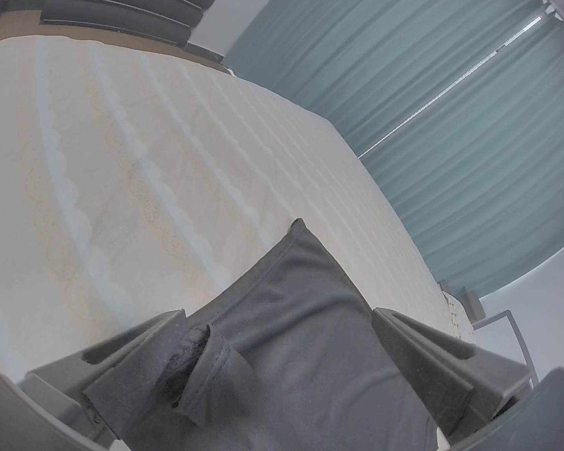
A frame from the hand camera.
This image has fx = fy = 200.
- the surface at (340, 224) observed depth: 40.7cm
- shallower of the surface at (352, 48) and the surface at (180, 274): The surface at (180, 274)
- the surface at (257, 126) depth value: 37.4cm
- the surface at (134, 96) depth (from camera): 18.2cm
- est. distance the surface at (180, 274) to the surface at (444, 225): 183.8cm
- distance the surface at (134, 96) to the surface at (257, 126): 23.6cm
